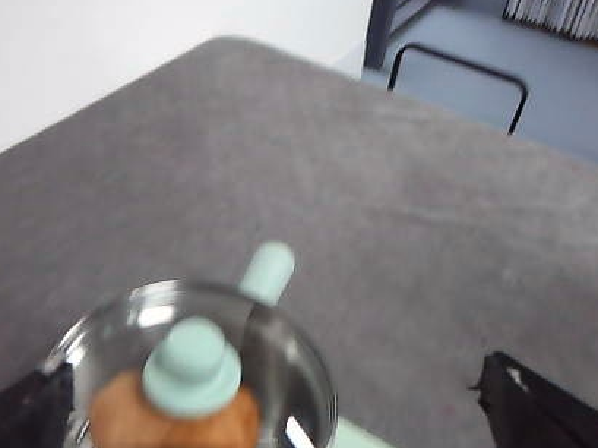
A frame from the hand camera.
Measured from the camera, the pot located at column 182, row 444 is 13 inches away.
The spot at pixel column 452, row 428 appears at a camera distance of 21 inches.
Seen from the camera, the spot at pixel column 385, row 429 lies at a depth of 21 inches.
